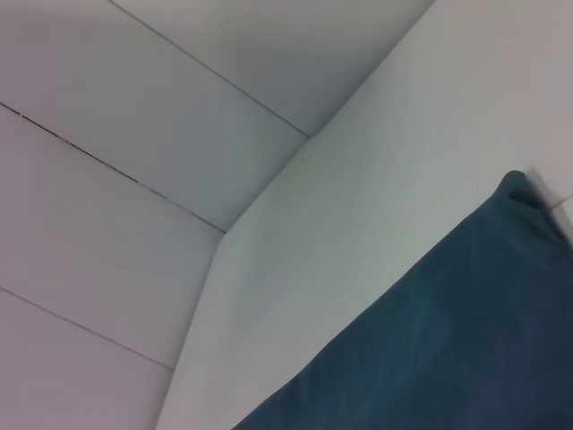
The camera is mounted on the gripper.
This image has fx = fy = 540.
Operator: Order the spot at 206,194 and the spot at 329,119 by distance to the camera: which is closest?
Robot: the spot at 329,119
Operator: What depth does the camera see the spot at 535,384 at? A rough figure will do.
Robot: 33 cm
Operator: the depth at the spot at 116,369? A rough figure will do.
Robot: 102 cm
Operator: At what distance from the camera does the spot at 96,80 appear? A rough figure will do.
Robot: 109 cm
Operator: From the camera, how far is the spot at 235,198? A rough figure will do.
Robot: 126 cm
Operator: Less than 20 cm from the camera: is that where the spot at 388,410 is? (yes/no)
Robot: no
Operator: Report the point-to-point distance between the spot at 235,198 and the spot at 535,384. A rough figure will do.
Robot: 98 cm
